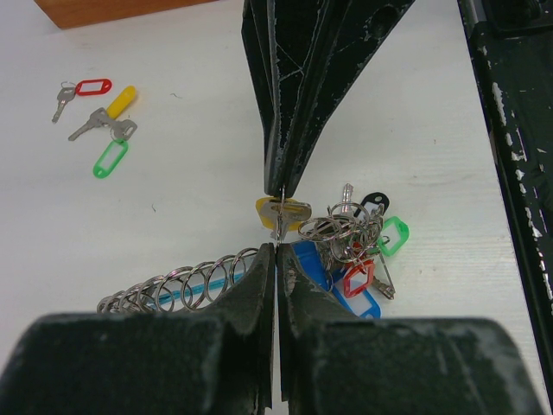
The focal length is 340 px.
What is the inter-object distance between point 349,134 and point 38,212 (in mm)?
325

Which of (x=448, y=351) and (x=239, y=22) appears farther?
(x=239, y=22)

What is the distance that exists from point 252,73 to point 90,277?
0.256 m

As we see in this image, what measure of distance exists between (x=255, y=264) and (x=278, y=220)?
33mm

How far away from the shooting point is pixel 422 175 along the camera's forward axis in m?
0.284

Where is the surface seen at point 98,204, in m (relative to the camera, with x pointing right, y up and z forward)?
(-0.184, 0.002, 0.335)

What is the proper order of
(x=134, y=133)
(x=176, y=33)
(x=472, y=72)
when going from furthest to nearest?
(x=176, y=33) → (x=134, y=133) → (x=472, y=72)

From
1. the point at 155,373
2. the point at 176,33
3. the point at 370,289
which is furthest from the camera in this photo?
the point at 176,33

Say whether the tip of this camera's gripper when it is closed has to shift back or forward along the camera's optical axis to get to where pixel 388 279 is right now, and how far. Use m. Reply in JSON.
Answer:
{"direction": "forward", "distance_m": 0.105}

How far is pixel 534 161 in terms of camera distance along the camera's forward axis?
26.9 centimetres

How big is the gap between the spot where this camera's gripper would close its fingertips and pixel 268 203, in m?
0.022

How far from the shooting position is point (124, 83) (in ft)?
1.304

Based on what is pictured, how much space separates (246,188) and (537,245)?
0.234m

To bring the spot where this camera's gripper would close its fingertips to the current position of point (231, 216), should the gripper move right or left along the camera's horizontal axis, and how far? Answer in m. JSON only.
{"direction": "left", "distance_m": 0.043}

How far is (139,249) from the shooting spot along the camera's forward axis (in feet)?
1.005

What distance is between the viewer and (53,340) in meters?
0.032

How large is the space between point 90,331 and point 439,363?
0.033 metres

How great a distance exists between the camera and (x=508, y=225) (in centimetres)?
25.7

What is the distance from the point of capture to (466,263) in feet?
0.823

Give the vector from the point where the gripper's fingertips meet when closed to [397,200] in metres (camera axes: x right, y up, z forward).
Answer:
(0.099, 0.025, 0.130)

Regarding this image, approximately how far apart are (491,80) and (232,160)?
0.251m

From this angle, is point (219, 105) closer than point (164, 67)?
Yes

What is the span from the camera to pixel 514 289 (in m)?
0.238

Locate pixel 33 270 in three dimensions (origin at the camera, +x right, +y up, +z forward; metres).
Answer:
(-0.239, -0.061, 0.320)

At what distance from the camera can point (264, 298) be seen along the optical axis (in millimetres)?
87

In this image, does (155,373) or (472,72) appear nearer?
(155,373)

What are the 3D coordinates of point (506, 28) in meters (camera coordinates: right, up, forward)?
(0.213, 0.169, 0.316)
